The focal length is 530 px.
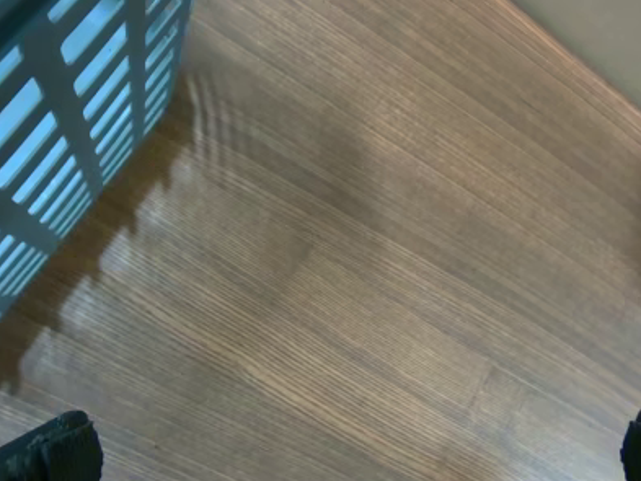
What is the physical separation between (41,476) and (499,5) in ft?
1.576

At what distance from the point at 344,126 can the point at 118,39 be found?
0.756 ft

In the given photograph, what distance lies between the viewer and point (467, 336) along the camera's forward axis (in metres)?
0.391

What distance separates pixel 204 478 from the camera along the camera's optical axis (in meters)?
0.333

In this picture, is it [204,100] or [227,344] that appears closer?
[227,344]

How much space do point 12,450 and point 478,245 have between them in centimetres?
36.9

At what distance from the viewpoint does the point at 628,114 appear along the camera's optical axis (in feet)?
1.525

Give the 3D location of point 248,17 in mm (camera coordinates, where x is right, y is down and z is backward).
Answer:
(-51, -162, -392)

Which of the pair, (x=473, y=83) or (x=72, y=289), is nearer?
(x=72, y=289)

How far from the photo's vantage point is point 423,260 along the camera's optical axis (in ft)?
1.288

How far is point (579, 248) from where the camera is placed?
429 mm

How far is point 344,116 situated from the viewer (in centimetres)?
39.7

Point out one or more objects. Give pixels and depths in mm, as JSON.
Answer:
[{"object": "basket", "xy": [7, 154], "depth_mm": 162}]

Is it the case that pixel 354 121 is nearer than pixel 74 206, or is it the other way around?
pixel 74 206

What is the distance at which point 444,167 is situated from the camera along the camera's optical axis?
0.410 meters

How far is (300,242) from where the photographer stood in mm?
373

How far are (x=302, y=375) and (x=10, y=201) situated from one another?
220 millimetres

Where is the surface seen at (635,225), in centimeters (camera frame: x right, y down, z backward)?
(27.9, -1.3, -44.6)
